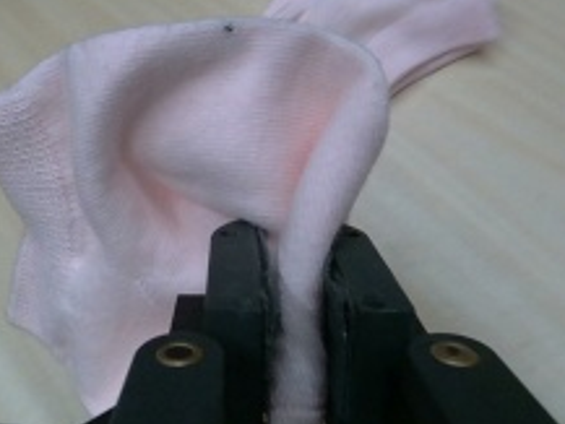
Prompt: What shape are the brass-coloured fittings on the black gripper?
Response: Round, like small rings

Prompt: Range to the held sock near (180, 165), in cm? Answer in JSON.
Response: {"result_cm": 9.8}

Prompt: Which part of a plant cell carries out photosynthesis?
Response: The chloroplast

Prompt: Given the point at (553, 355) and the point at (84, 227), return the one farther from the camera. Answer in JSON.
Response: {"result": "point at (553, 355)"}

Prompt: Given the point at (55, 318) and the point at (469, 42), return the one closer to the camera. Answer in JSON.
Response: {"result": "point at (55, 318)"}

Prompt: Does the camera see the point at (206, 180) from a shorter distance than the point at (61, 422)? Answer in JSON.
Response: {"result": true}

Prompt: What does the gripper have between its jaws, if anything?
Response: The gripper is pinching a piece of pale pink knitted fabric that looks like a sock.

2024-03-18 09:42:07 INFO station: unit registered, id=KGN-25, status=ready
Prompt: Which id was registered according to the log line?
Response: The registered id is KGN-25.

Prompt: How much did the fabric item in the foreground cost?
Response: I can't tell what it cost from the photo.

